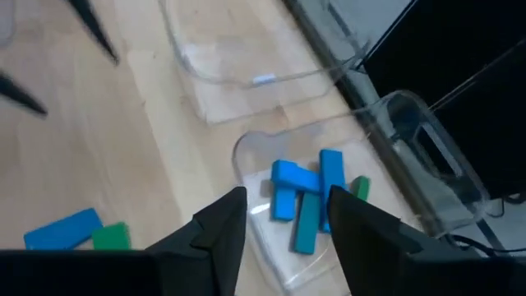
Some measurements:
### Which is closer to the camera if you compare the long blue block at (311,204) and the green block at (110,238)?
That would be the green block.

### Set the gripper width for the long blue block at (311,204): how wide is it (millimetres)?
26mm

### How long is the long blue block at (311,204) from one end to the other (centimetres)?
Maybe 7.1cm.

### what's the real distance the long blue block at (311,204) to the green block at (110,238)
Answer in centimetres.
Best guess: 22.5cm.

